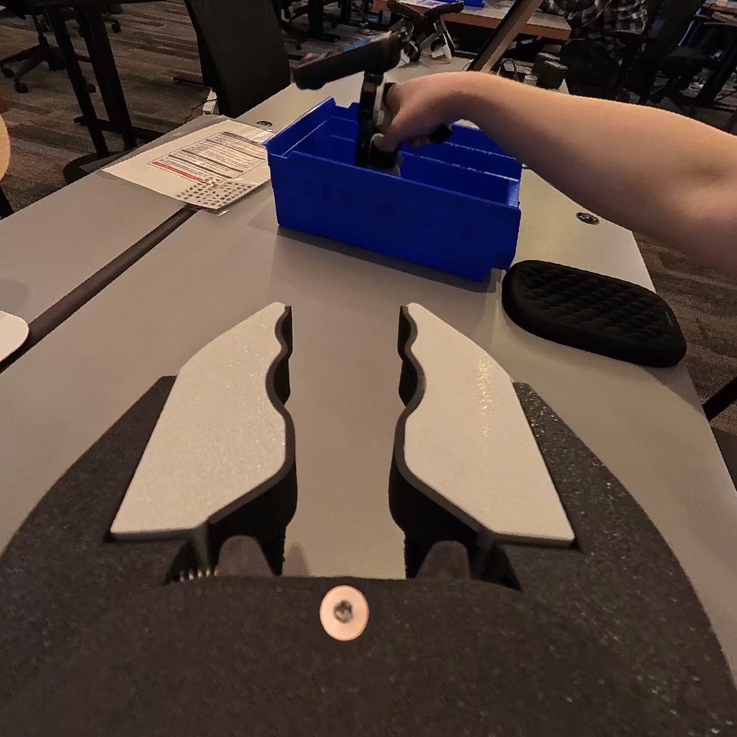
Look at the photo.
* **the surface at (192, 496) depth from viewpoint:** 68 mm
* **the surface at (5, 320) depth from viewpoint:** 333 mm
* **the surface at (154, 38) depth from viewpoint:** 3549 mm
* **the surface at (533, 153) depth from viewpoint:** 369 mm
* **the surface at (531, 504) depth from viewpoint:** 71 mm
